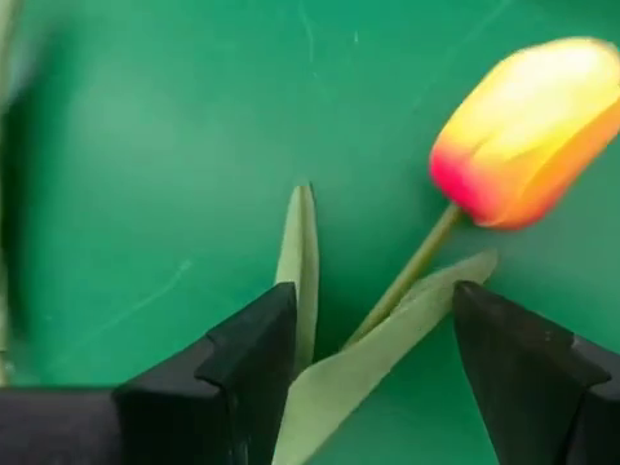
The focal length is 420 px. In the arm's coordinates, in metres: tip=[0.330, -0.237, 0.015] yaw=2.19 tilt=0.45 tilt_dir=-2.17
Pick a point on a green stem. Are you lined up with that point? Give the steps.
Green stem: at (411, 271)
Going straight down, the gripper lands at: (379, 297)
Gap right in the image ≈ 0.008 m
Gap up in the image ≈ 0.008 m
Image right, in the arm's axes = (cos(yaw), sin(yaw)) = (cos(2.19), sin(2.19)) = (-0.580, 0.814)
Image up, in the arm's axes = (-sin(yaw), cos(yaw)) = (-0.814, -0.580)
Move = gap right · image right + gap up · image up = 0.008 · (-0.580, 0.814) + 0.008 · (-0.814, -0.580) = (-0.011, 0.002) m
Target = tip + move = (0.330, -0.237) + (-0.011, 0.002) = (0.319, -0.235) m
Length of the move = √((-0.011)² + 0.002²) = 0.011 m
Lined up (within 0.02 m)? 0.011 < 0.02, so yes
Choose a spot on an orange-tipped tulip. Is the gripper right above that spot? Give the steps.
Orange-tipped tulip: at (547, 110)
Going straight down, the gripper lands at: (379, 297)
Gap right in the image ≈ 0.035 m
Gap up in the image ≈ 0.041 m
Image right, in the arm's axes = (cos(yaw), sin(yaw)) = (cos(2.19), sin(2.19)) = (-0.580, 0.814)
Image up, in the arm's axes = (-sin(yaw), cos(yaw)) = (-0.814, -0.580)
Move = gap right · image right + gap up · image up = 0.035 · (-0.580, 0.814) + 0.041 · (-0.814, -0.580) = (-0.054, 0.005) m
Target = tip + move = (0.330, -0.237) + (-0.054, 0.005) = (0.276, -0.232) m
Length of the move = √((-0.054)² + 0.005²) = 0.054 m
Lined up (within 0.02 m)? 0.054 ≥ 0.02, so no
